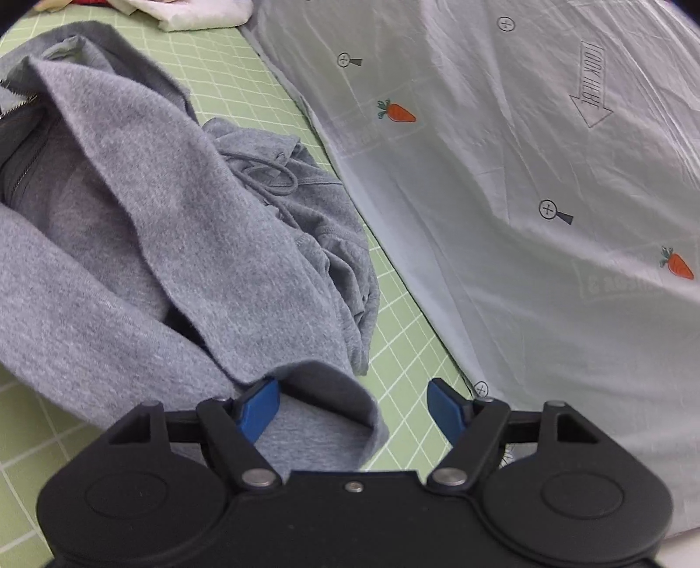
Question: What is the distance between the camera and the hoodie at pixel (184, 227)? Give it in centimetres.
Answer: 13.9

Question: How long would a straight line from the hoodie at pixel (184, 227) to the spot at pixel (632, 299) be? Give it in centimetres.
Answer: 52.0

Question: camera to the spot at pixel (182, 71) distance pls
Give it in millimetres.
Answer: 307

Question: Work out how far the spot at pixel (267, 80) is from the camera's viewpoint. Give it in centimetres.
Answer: 45.5

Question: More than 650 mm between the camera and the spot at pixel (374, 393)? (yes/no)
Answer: No

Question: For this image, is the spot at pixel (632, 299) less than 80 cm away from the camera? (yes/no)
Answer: Yes

